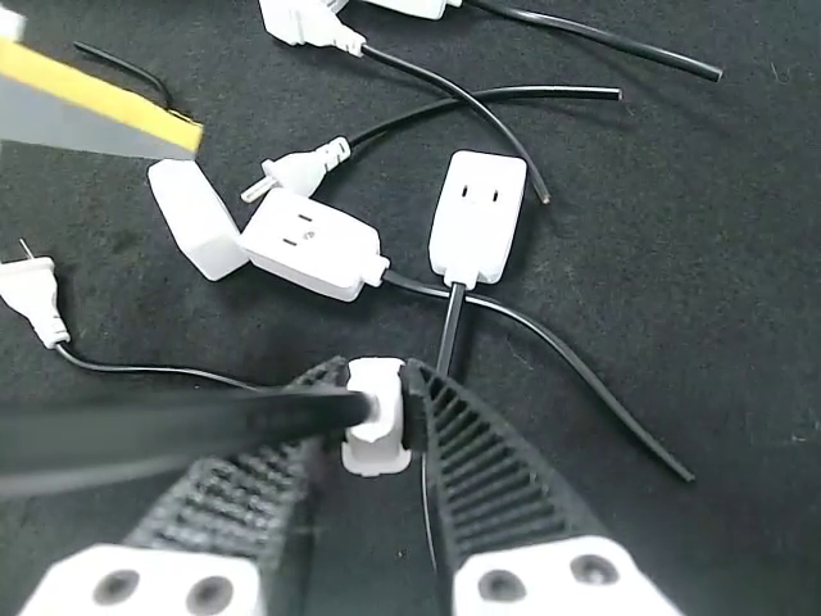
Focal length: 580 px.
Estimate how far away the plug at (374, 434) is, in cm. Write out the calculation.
Physical size ≈ 2.6 cm
Edge pixels: (368, 359), (378, 475)
Apparent size = √((378 − 368)² + (475 − 359)²) = 116 px
Depth = focal length × physical size / apparent size = 580 × 2.6 / 116 = 13.0 cm
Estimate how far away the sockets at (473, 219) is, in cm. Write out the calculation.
Physical size ≈ 3.1 cm
Edge pixels: (435, 211), (514, 229)
Apparent size = √((514 − 435)² + (229 − 211)²) = 81 px
Depth = focal length × physical size / apparent size = 580 × 3.1 / 81 = 22.2 cm
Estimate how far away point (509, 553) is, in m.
0.08
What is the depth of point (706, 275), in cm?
21.4
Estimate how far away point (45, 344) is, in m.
0.23
